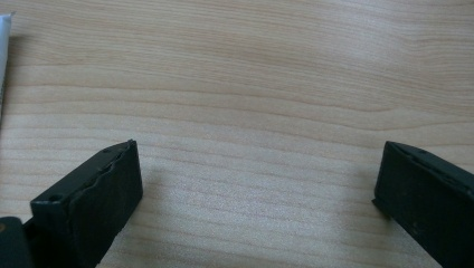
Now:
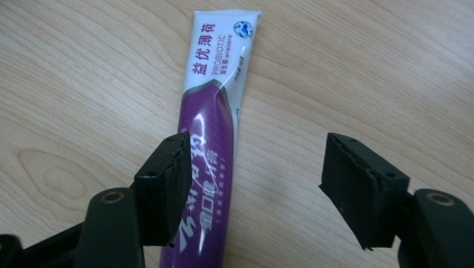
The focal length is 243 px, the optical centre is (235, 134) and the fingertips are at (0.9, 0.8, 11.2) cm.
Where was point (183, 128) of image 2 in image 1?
out of view
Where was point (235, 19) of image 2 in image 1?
out of view
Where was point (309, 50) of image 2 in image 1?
[98, 38]
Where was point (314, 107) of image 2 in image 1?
[109, 96]
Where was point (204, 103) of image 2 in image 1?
out of view
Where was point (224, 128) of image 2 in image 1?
out of view
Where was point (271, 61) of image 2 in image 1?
[47, 66]
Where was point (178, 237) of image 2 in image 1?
out of view
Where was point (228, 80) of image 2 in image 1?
out of view
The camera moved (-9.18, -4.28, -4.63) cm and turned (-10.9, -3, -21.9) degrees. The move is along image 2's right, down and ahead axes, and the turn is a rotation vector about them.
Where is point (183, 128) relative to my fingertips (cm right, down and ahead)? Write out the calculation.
Same point in image 1: out of view, so can't triangulate
Depth ≈ 12.6 cm
Right of the camera = (x − centre x) × depth ÷ focal length = (183 − 235) × 12.6 ÷ 243 = -2.7 cm
Down from the camera = (y − centre y) × depth ÷ focal length = (128 − 134) × 12.6 ÷ 243 = -0.3 cm
From the fingertips = (right, down, depth) − fingertips = (-2.7, -0.3, 12.6) − (0.9, 0.8, 11.2) = (-3.6, -1.1, 1.4) cm
Between the fingers? no
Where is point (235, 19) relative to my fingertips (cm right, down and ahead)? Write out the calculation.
Same point in image 1: out of view, so can't triangulate
Depth ≈ 15.4 cm
Right of the camera = (x − centre x) × depth ÷ focal length = (235 − 235) × 15.4 ÷ 243 = 0.0 cm
Down from the camera = (y − centre y) × depth ÷ focal length = (19 − 134) × 15.4 ÷ 243 = -7.3 cm
From the fingertips = (right, down, depth) − fingertips = (0.0, -7.3, 15.4) − (0.9, 0.8, 11.2) = (-0.9, -8.1, 4.2) cm
Between the fingers? no
